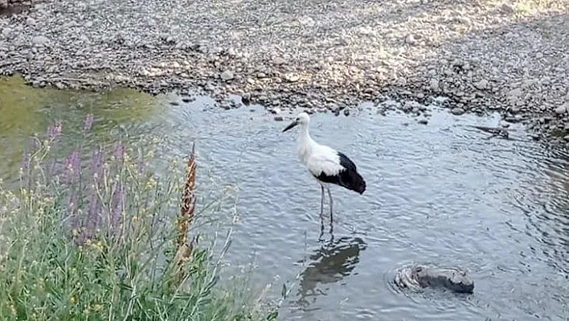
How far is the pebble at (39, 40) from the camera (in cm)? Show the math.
Opposite edges: (32, 41), (49, 39)
Actual size ≈ 23.3 cm
Apparent size = √((49 - 32)² + (41 - 39)²) = 17 px
Focal length ≈ 900 px
Distance = focal length × actual size / apparent size = 900 × 23.3 / 17 = 1233.5 cm
